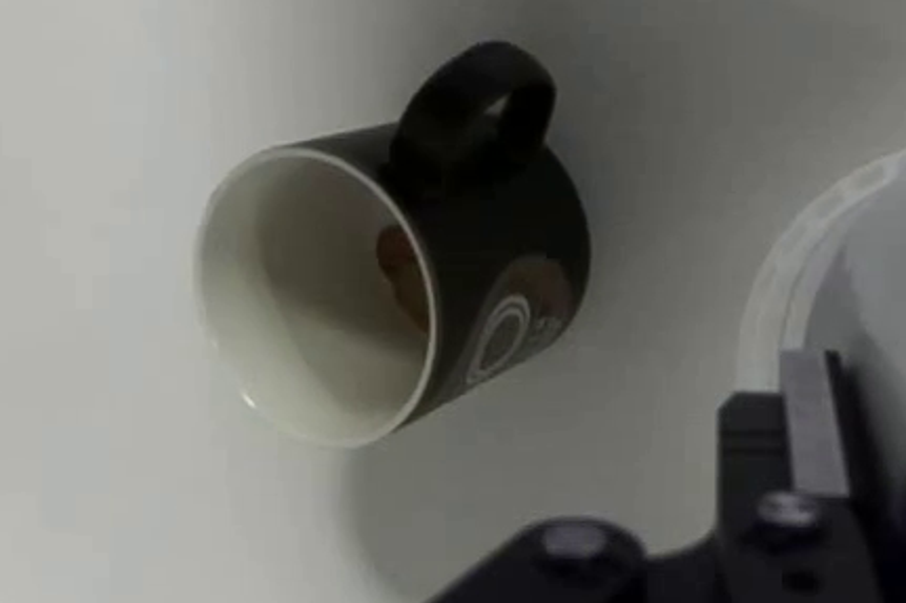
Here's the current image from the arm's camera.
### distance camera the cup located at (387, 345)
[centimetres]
48.4cm from the camera.

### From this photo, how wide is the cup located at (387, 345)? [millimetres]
The cup located at (387, 345): about 82mm.

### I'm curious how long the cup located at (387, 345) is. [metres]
0.120m, roughly.

